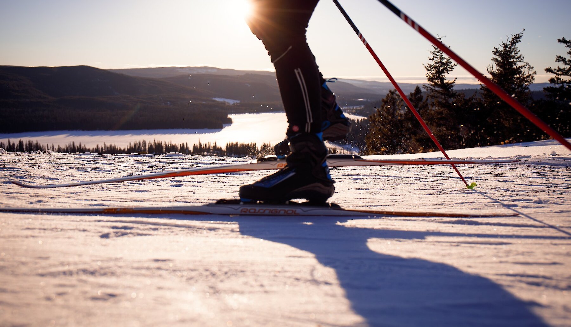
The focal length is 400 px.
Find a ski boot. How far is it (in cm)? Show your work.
Pixel: (296, 175)
Edges: (244, 202), (326, 155)
Span in the image = √((326 - 244)² + (202 - 155)²) = 95 px
Physical span ≈ 27.4 cm
Distance = focal length × physical span / span in the image = 400 × 27.4 / 95 = 115.4 cm
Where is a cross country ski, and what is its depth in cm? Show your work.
Pixel: (264, 164)
Edges: (14, 182), (514, 161)
Span in the image = √((514 - 14)² + (182 - 161)²) = 500 px
Physical span ≈ 194.6 cm
Distance = focal length × physical span / span in the image = 400 × 194.6 / 500 = 155.7 cm
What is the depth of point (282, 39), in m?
1.138
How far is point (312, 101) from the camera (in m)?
1.150
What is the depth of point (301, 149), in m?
1.164
